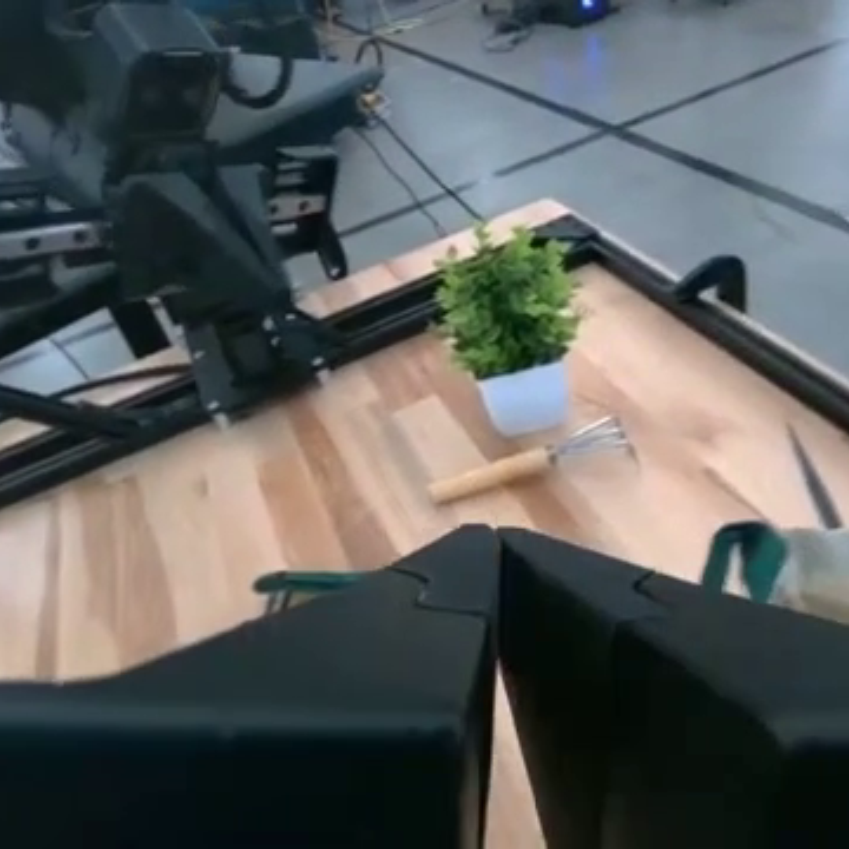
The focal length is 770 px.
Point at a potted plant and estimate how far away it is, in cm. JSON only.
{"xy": [508, 286], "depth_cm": 53.7}
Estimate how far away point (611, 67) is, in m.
3.959
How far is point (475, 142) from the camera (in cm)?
356.3
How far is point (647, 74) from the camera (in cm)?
375.3
